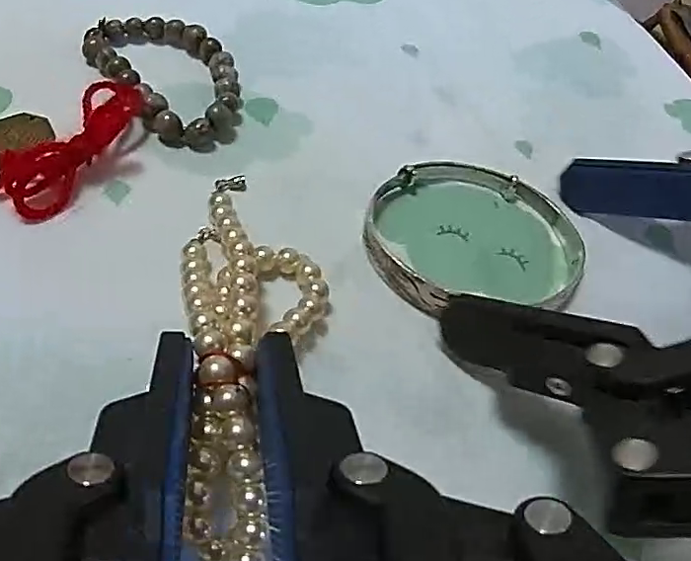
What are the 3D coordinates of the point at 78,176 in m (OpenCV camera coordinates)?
(-0.078, -0.030, 0.164)

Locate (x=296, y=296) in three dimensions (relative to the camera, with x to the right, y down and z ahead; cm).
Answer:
(-1.3, 0.4, 15.9)

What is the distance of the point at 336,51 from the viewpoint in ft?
0.737

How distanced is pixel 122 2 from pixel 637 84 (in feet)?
0.764

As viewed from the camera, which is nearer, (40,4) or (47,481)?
(47,481)

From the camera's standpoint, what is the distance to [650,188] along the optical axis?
0.183 m

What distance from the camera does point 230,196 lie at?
174 mm

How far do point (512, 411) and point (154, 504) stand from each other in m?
0.104

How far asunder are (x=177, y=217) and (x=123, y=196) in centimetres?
1.7

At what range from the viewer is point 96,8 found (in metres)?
0.212

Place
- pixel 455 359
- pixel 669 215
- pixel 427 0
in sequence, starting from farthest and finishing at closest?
pixel 427 0, pixel 669 215, pixel 455 359

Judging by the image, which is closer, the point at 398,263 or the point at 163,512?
the point at 163,512

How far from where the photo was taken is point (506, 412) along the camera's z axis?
154mm

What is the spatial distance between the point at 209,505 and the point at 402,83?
0.167m

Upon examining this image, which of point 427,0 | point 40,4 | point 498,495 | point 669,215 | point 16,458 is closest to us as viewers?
point 16,458

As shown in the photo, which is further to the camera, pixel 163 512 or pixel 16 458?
pixel 16 458

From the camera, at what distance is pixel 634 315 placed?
0.593 feet

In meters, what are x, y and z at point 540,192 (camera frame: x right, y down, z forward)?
(0.067, -0.028, 0.198)

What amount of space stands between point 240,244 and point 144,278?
2.7 centimetres

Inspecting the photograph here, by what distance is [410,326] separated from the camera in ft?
0.533

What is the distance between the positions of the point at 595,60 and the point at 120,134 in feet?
0.712

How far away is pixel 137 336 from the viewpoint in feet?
0.463

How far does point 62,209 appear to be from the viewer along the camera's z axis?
15.6 centimetres
